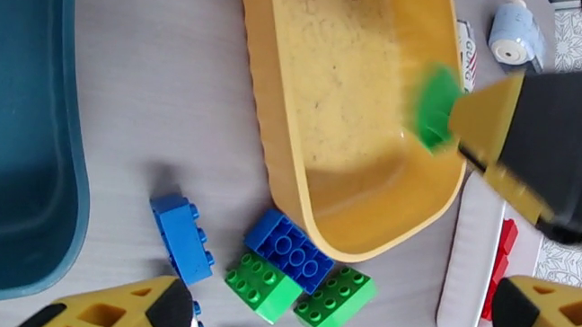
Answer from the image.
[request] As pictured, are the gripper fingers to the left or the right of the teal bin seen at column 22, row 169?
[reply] right
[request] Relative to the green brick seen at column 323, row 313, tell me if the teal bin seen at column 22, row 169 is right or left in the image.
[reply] left
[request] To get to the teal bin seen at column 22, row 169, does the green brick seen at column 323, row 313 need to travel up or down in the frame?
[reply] up
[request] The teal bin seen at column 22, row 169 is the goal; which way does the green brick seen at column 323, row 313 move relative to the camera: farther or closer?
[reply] closer
